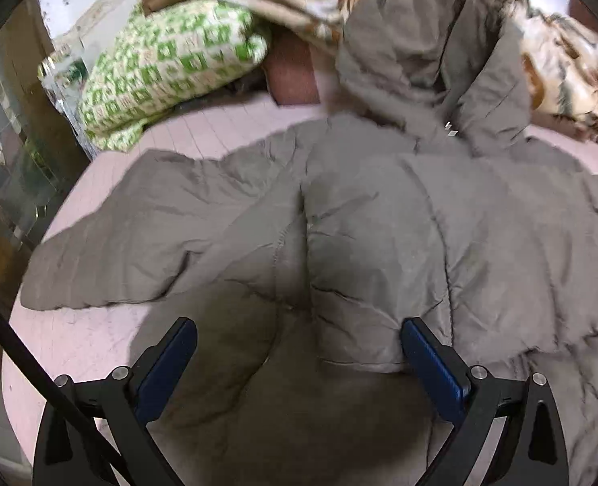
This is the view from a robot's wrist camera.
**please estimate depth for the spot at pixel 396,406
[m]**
I'd estimate 0.089 metres.

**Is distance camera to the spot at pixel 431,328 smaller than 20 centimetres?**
Yep.

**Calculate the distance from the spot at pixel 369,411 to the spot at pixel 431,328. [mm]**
I get 48 millimetres.

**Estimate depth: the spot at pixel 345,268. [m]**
Looks like 0.117 metres.

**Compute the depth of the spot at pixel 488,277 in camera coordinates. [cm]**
Around 9.8 centimetres.

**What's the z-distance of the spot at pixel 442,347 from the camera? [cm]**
8.1 centimetres from the camera.

